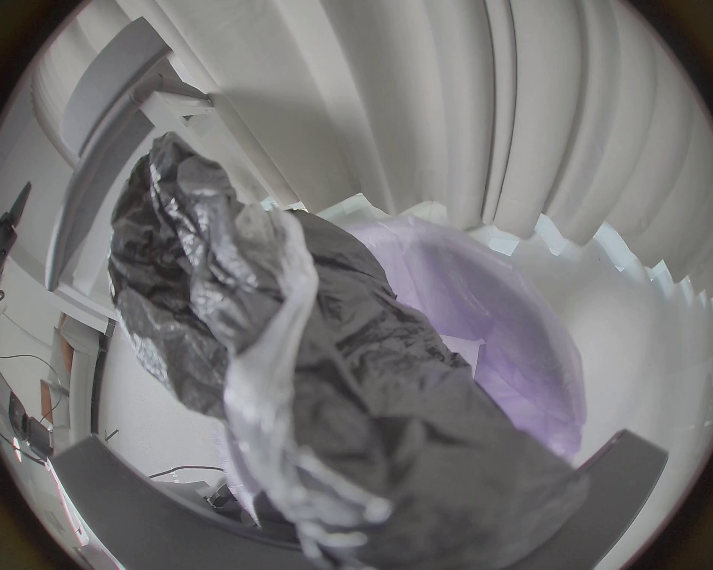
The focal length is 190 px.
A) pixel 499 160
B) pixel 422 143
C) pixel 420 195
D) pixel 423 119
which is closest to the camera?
pixel 499 160

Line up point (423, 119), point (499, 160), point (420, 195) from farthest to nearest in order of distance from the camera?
point (420, 195), point (423, 119), point (499, 160)

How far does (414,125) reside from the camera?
26.0 cm

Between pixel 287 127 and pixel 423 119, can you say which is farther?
pixel 287 127

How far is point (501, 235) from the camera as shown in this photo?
0.335 meters

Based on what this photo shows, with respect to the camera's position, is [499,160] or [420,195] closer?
[499,160]

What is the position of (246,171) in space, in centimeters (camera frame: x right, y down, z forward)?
(-37.8, -39.1, 54.8)

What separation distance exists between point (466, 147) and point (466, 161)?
0.080 feet

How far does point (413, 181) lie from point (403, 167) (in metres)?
0.045

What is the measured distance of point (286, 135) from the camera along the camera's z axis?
0.321 m

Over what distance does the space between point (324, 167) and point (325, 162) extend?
0.040ft

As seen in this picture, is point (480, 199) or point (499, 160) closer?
point (499, 160)

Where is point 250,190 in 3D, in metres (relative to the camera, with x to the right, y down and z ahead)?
(-0.391, -0.347, 0.610)

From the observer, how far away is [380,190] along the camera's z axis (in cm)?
36.7

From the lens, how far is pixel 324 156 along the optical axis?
0.385 m

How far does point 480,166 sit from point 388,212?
0.220 metres

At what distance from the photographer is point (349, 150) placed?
1.167 ft

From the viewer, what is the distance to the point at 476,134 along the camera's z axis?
18.7 cm

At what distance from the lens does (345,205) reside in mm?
528

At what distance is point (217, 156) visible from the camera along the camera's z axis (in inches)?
18.16

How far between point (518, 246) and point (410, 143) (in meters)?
0.293

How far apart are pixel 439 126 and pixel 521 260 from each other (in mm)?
289

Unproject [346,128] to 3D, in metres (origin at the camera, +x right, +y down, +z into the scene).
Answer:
(-0.018, -0.288, 0.296)
